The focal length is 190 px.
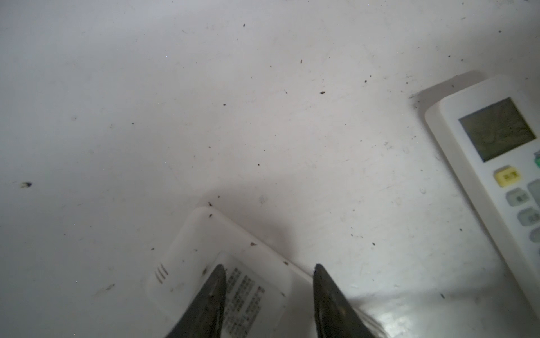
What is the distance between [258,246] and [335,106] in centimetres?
9.8

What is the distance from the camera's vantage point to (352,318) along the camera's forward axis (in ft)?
0.204

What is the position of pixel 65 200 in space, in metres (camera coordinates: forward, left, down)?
(0.121, 0.129, 0.021)

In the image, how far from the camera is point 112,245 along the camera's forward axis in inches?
4.57

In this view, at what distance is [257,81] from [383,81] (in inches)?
3.50

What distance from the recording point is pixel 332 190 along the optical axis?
0.120m

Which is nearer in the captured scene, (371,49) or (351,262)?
(351,262)

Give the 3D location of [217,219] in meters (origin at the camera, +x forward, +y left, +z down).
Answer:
(0.105, 0.029, 0.028)

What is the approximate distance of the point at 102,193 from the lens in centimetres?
12.1

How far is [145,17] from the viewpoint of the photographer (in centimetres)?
14.7

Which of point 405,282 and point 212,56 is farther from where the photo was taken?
point 212,56

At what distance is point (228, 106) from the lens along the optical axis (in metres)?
0.132

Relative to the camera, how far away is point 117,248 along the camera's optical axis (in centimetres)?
11.6

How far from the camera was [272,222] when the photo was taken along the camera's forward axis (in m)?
0.118

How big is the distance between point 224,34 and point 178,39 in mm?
34

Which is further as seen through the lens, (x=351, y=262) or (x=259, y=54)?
(x=259, y=54)

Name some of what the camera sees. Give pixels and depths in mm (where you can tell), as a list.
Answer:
- display (496,152)
- remote control (187,248): 102 mm

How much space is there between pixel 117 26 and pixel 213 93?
0.094 metres
